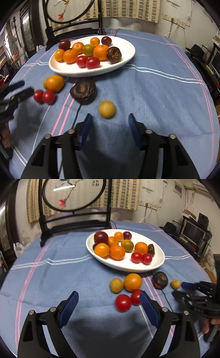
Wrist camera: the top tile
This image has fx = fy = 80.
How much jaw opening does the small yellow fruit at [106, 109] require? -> ~2.6 centimeters
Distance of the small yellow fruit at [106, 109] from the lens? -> ~11.4 centimeters
